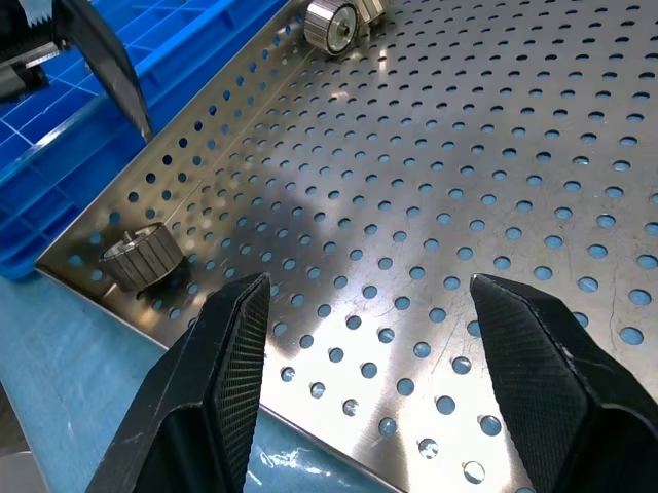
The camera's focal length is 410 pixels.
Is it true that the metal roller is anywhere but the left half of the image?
No
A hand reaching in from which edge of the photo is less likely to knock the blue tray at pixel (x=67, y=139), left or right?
Right
